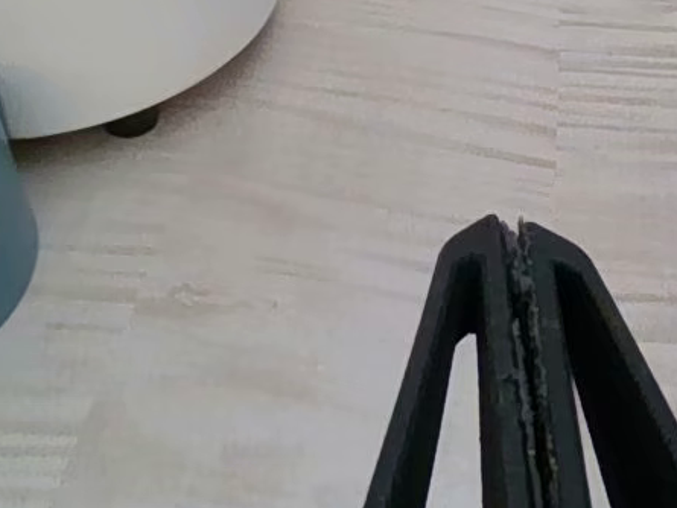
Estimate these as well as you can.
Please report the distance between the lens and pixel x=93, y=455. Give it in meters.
Maybe 0.271 m.
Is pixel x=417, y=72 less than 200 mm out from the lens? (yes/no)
no
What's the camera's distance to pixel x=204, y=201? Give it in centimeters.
Looks like 34.0 cm.
